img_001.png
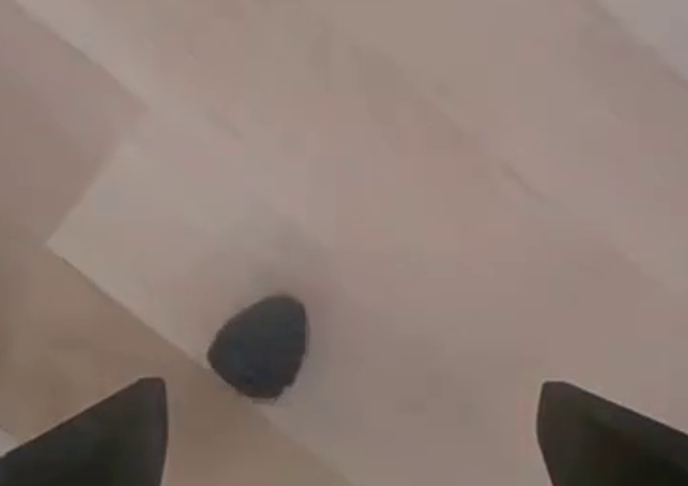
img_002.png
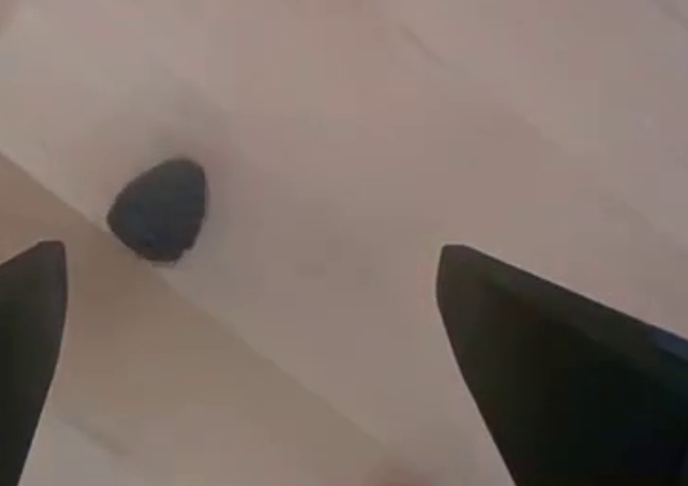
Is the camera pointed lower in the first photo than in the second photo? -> No.
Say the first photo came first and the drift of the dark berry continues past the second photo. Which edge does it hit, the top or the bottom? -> The top.
